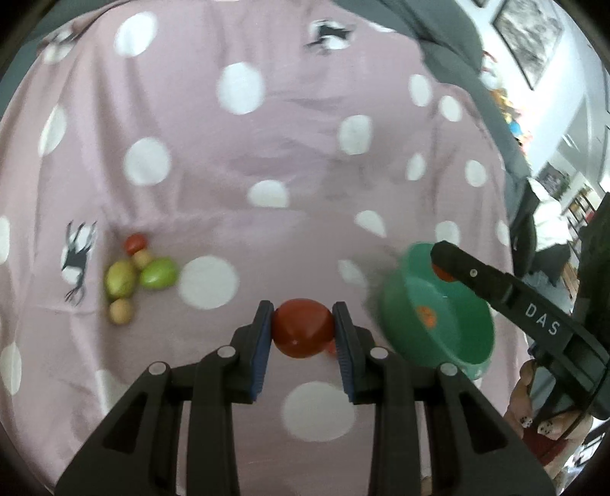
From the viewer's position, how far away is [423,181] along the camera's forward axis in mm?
472

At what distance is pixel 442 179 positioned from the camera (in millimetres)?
457

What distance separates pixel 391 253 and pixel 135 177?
0.412 meters

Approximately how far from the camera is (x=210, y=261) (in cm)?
26.7

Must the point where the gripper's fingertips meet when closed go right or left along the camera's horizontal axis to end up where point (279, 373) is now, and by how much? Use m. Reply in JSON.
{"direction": "left", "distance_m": 0.026}

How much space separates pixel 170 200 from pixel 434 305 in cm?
43.3

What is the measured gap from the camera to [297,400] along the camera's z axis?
0.194 m

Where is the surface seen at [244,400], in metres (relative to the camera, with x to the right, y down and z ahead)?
(-0.020, 0.050, 0.065)

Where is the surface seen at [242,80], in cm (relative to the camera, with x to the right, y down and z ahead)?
(-8.2, -22.0, 23.8)

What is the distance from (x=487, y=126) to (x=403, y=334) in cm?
80.7

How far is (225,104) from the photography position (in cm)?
25.2

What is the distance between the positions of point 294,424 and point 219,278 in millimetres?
179

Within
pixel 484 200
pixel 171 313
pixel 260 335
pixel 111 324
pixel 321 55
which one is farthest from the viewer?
pixel 484 200

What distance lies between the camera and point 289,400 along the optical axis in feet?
0.633

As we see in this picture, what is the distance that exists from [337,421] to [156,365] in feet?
0.645

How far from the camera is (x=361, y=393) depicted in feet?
0.209

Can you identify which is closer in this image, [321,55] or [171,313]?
[171,313]

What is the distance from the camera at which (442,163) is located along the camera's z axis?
451mm

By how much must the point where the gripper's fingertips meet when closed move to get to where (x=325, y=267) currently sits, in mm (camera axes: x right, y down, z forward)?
(25, -13, 165)

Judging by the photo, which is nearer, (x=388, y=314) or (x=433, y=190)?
(x=388, y=314)

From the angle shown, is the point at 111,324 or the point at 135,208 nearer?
the point at 111,324

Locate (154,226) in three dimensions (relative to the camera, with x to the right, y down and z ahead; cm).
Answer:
(-18.2, -2.8, 24.0)

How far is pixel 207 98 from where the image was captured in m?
0.239

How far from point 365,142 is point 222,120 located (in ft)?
0.773

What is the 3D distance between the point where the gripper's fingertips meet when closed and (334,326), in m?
0.025

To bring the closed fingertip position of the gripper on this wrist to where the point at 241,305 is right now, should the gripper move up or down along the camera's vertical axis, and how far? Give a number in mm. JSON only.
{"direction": "down", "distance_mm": 26}

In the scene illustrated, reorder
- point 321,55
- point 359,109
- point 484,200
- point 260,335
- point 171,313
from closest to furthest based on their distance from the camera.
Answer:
point 260,335 < point 171,313 < point 321,55 < point 359,109 < point 484,200
